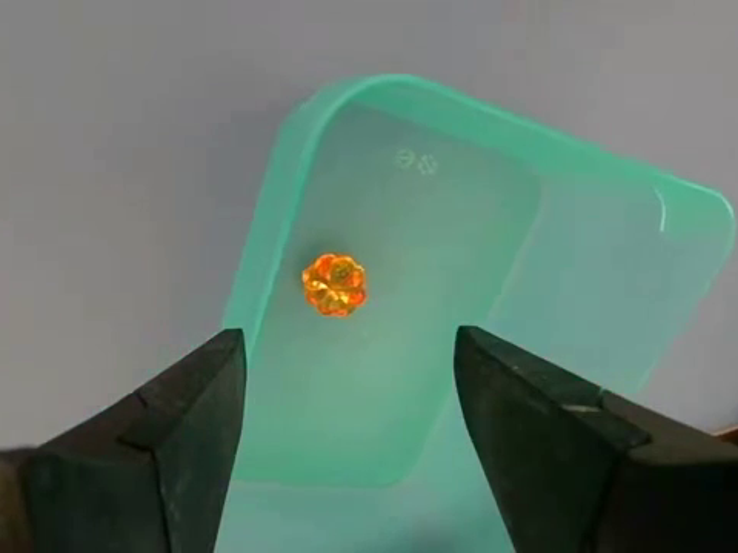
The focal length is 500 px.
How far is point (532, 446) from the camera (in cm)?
7.7
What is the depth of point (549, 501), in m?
0.073
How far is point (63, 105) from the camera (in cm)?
14.8
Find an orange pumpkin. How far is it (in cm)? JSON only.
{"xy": [334, 284], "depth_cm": 17.7}
